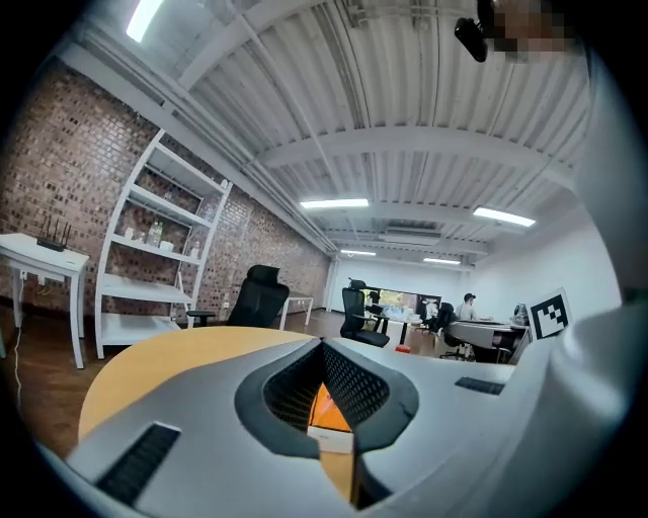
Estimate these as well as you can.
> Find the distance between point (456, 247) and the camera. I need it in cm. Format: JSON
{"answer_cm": 345.0}
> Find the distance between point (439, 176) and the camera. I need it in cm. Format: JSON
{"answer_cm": 179.8}
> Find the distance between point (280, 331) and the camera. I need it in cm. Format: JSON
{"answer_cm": 80.6}
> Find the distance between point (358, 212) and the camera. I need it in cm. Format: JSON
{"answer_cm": 308.9}
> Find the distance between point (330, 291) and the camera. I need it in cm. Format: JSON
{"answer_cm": 568.9}
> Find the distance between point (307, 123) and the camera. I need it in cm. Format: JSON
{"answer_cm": 120.8}
